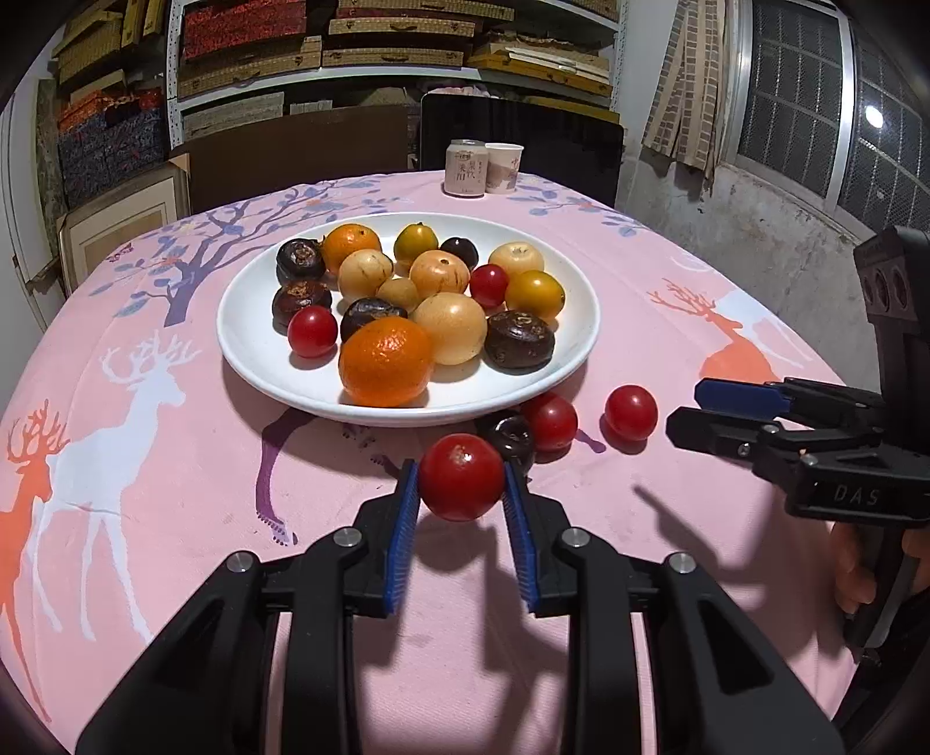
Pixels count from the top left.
The depth of the can is forty-seven centimetres.
The distance of the plate at (244, 343) from the tomato at (461, 475) is about sixteen centimetres.
The estimated width of the tomato is three centimetres.
